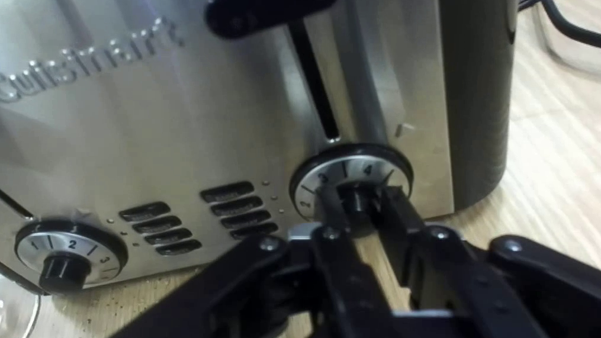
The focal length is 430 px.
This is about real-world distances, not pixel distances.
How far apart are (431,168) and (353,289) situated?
9.5cm

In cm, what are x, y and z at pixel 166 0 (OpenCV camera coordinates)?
(-3.7, -4.6, 11.8)

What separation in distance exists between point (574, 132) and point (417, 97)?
125 millimetres

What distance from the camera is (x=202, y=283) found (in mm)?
102

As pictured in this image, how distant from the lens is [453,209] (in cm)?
19.9

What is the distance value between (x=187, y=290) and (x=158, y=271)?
0.453 feet

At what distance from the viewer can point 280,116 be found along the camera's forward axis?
0.151 metres

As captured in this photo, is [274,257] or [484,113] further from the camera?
[484,113]

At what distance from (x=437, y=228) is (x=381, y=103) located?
1.80 inches

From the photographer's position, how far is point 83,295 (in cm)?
25.2

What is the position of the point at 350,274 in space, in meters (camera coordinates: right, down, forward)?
(0.012, 0.024, 0.101)

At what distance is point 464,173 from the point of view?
7.21 inches

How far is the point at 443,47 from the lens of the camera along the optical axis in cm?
13.5

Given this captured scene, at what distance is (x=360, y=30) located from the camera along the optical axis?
0.128 metres

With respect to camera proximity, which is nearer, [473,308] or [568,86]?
[473,308]

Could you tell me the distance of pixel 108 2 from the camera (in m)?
0.117

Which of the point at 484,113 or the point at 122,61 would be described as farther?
the point at 484,113
